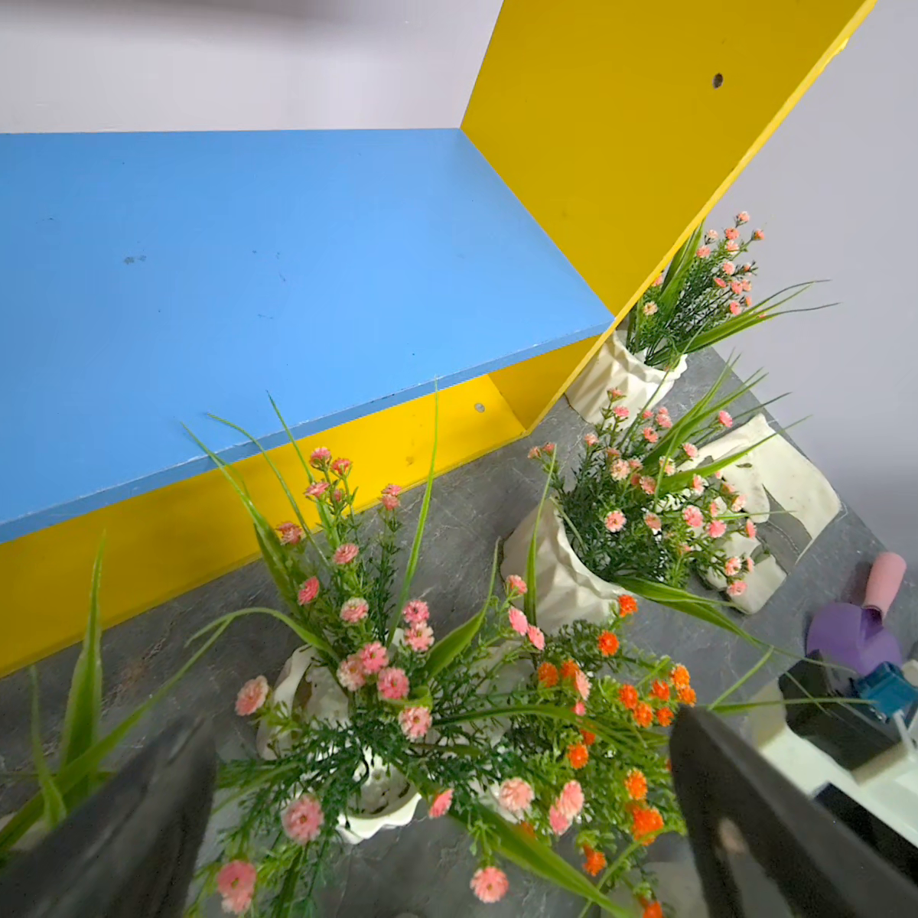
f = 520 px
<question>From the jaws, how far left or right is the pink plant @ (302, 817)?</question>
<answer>3.9 cm left</answer>
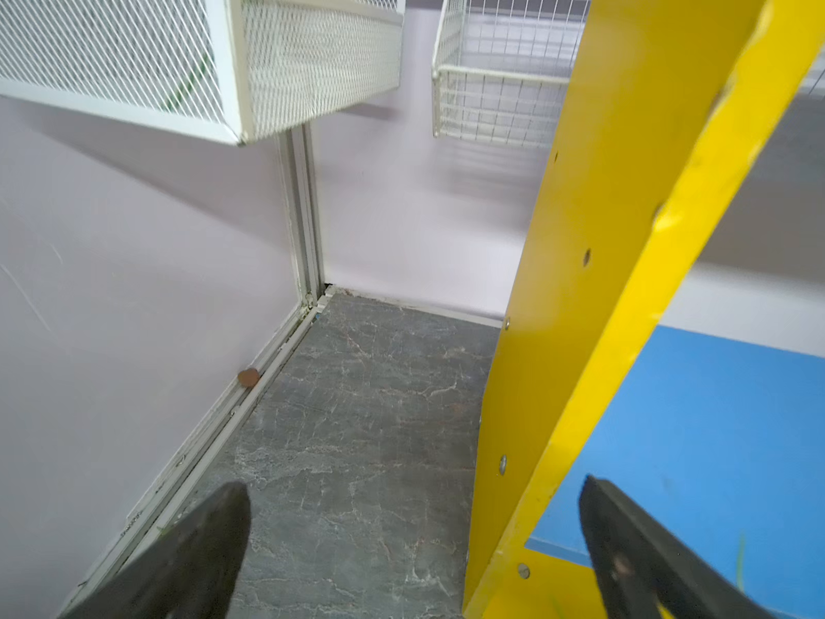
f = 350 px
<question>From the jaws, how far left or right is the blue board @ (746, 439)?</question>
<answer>21.9 cm right</answer>
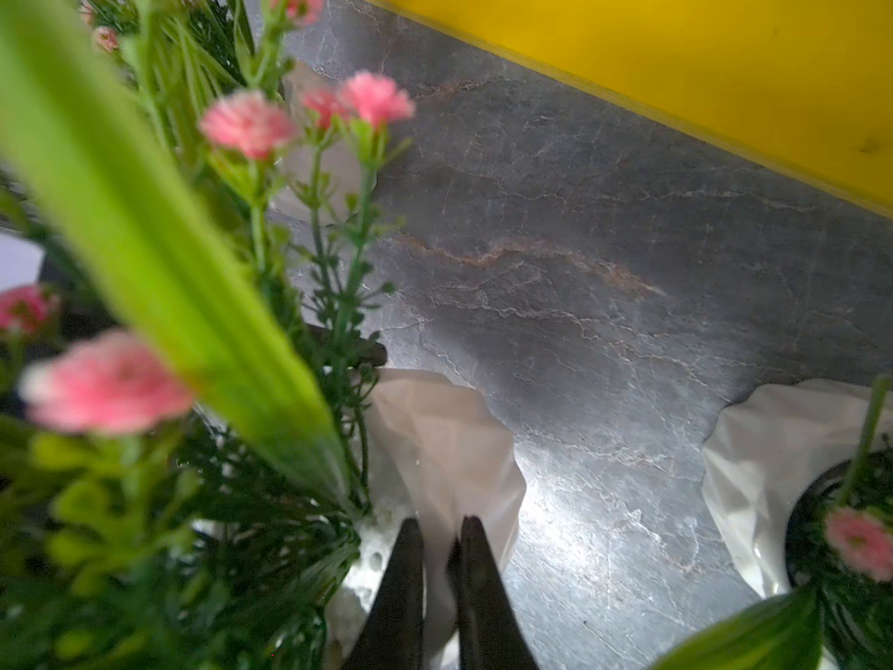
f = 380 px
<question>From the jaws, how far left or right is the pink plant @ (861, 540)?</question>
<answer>7.8 cm right</answer>
